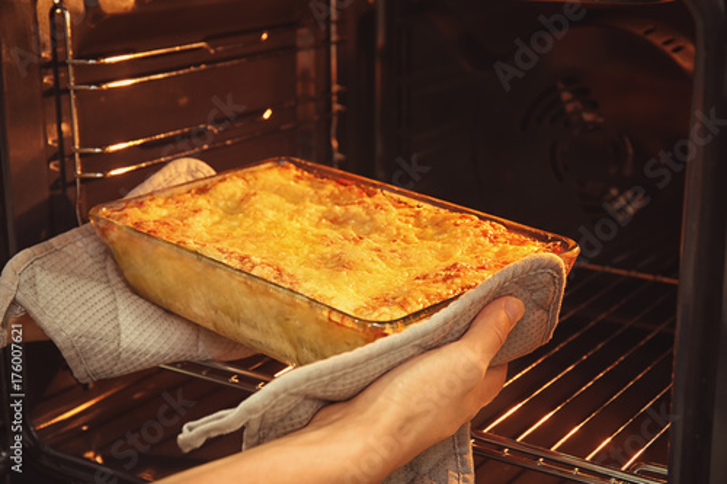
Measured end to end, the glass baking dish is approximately 0.310 meters.
